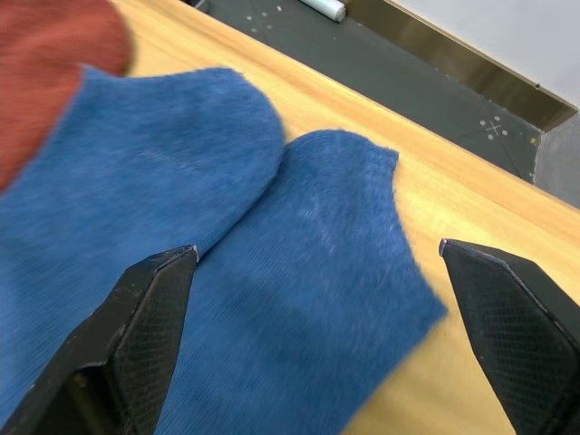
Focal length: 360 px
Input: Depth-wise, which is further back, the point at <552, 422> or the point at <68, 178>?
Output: the point at <68, 178>
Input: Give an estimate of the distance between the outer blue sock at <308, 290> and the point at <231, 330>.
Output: approximately 0.039 m
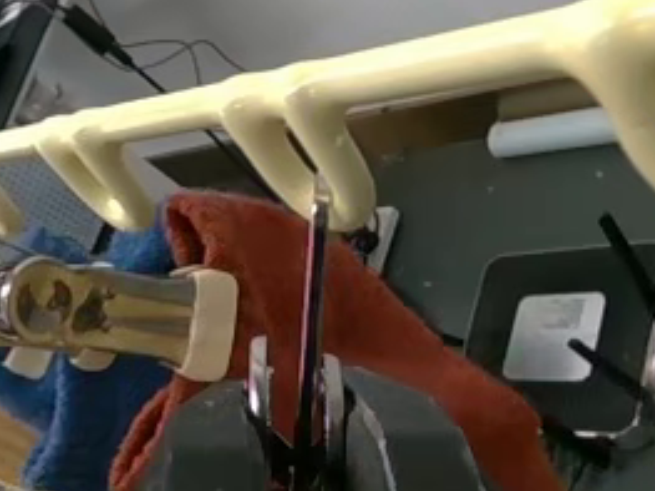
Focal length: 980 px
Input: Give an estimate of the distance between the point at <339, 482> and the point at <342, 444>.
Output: approximately 0.004 m
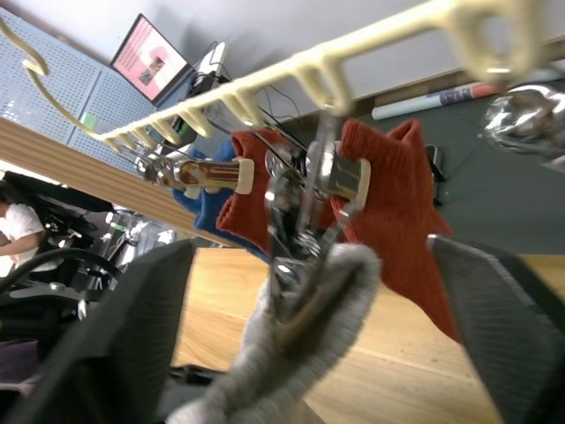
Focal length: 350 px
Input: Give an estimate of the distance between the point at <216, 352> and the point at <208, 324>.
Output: approximately 0.064 m
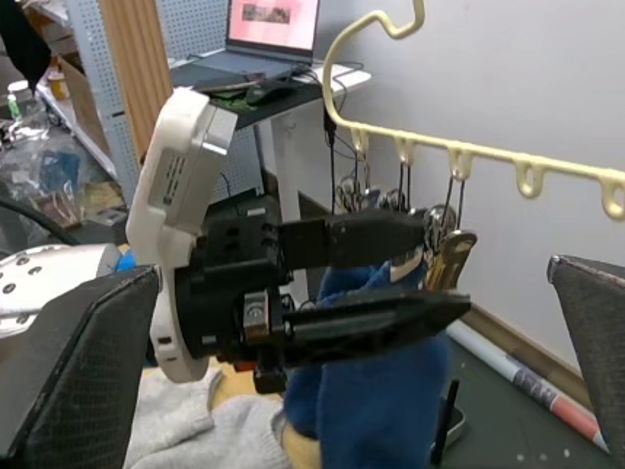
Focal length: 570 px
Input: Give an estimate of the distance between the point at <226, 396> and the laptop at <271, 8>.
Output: approximately 1.119 m
